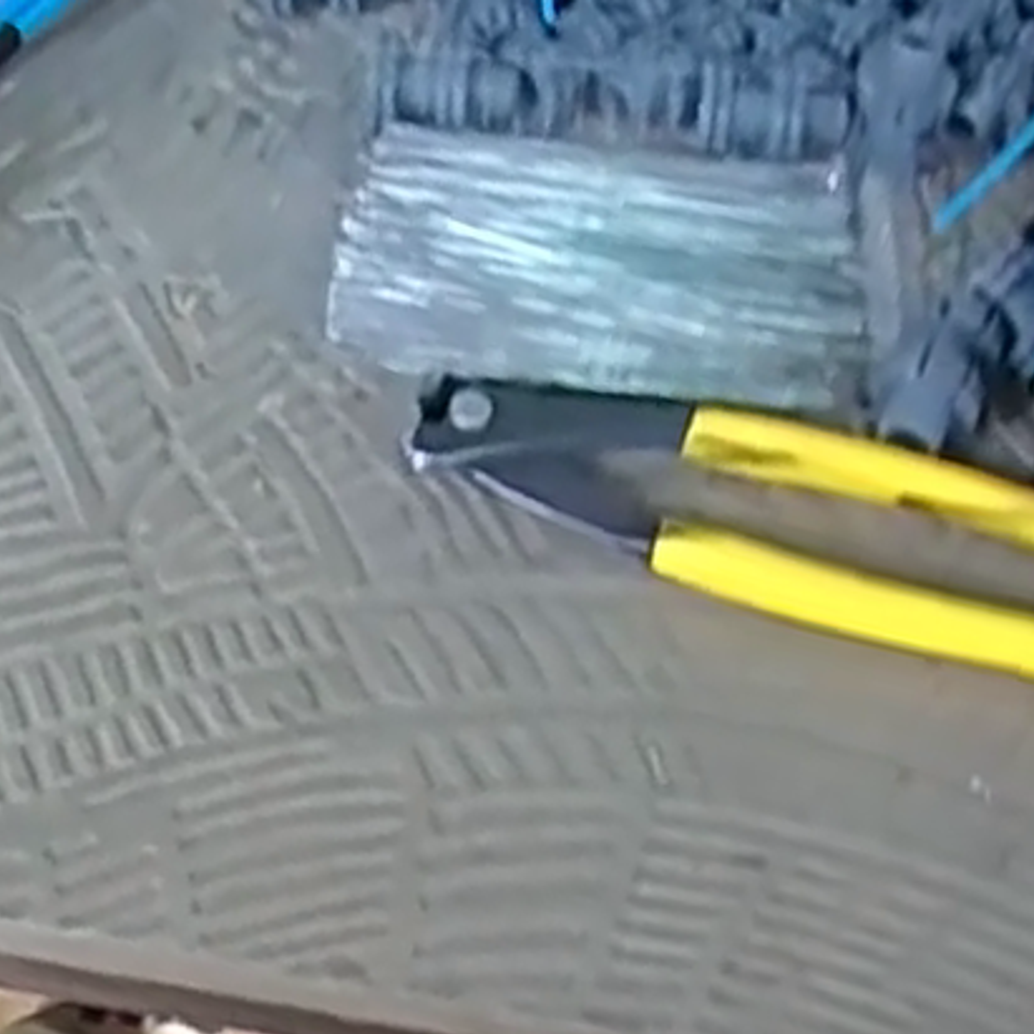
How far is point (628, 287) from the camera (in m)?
0.424
